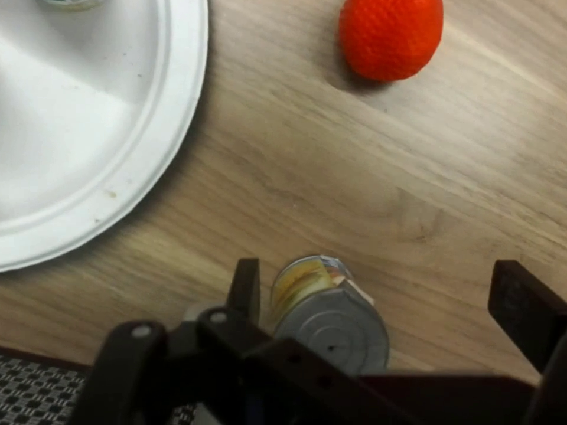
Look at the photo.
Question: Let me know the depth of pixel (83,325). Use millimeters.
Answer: 219 millimeters.

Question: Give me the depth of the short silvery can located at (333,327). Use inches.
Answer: 6.2 inches.

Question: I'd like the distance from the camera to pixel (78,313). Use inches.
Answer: 8.6 inches.

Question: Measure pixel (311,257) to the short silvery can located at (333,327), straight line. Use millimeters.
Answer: 61 millimeters.

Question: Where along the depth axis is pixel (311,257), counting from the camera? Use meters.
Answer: 0.215 meters.

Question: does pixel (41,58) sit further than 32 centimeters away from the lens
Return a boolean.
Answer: False

